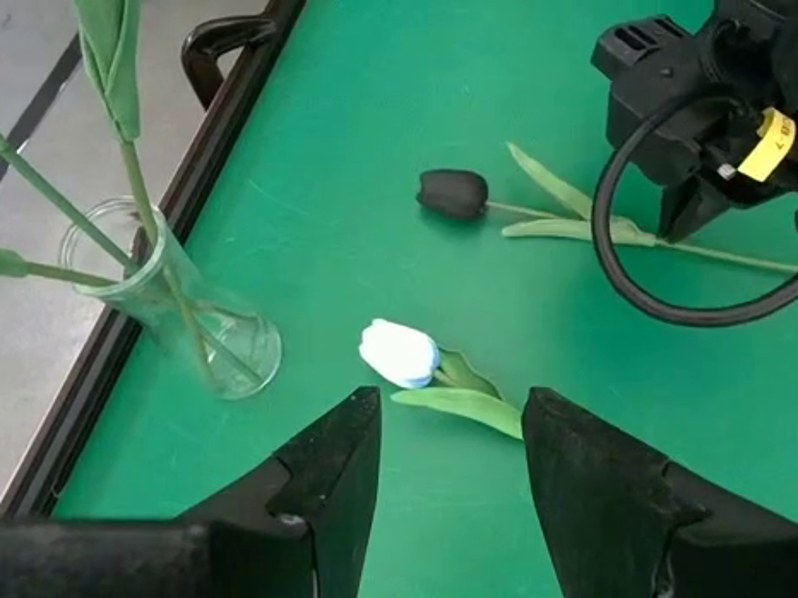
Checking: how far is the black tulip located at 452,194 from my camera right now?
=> Approximately 37.5 cm.
